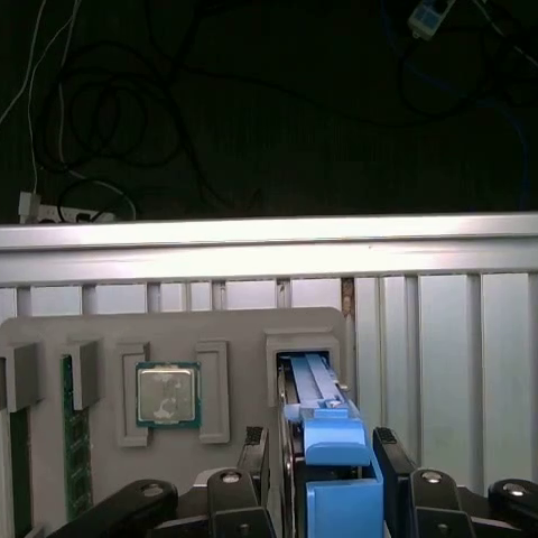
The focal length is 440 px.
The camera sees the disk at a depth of 13 cm.
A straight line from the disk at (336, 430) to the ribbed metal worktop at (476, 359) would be 18 cm long.
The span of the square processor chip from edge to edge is 4 cm.
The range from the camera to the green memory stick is 24 cm.
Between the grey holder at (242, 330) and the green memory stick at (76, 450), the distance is 11 cm.
